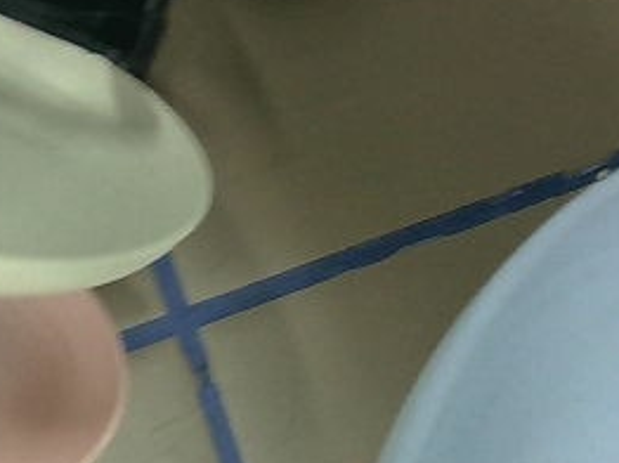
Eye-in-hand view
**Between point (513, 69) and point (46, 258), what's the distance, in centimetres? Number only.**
25.4

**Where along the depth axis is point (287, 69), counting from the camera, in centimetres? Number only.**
47.5

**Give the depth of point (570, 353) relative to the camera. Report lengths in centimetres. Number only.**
17.9

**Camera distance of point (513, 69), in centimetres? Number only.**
48.9

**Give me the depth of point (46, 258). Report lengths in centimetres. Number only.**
30.9

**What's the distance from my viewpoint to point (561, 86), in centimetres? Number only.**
49.2

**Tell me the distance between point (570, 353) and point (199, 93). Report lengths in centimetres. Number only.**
31.4

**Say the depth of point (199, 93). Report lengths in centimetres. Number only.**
47.0

